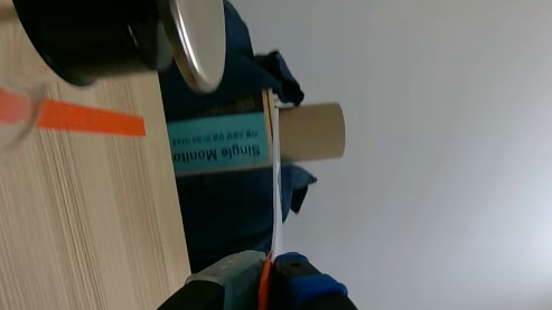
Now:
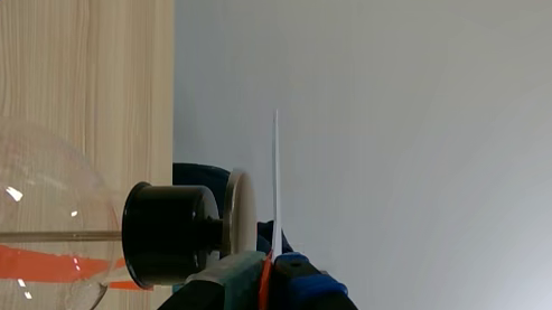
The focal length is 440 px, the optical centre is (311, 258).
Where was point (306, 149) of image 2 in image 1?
out of view
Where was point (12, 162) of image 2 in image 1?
out of view
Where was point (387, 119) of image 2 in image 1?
out of view
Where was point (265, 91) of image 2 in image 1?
out of view
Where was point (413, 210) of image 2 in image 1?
[435, 29]
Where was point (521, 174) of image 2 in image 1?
out of view
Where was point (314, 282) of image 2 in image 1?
on the gripper
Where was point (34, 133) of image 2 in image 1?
out of view
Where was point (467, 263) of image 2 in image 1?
[495, 89]
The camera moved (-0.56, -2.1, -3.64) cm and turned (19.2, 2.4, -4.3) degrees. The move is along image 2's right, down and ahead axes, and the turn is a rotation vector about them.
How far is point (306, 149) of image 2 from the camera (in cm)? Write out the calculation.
In image 1: out of view, so can't triangulate
Depth by eye ≈ 100.7 cm
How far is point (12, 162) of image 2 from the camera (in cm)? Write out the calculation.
In image 1: out of view, so can't triangulate
Depth by eye ≈ 26.1 cm
